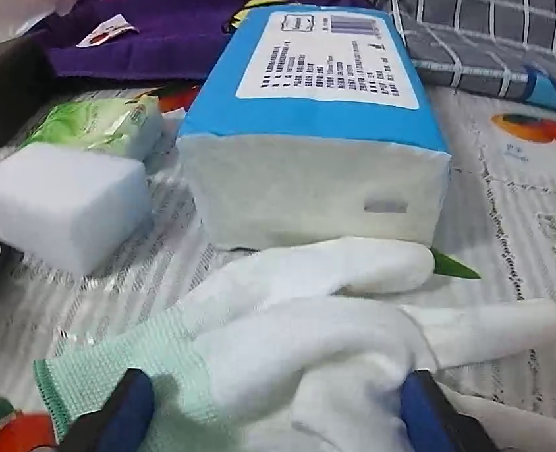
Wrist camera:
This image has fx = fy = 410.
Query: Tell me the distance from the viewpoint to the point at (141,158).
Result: 20.7 cm
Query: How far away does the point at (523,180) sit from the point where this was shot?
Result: 19.4 cm
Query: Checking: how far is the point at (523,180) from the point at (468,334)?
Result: 12.1 cm
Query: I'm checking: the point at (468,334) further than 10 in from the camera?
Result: no
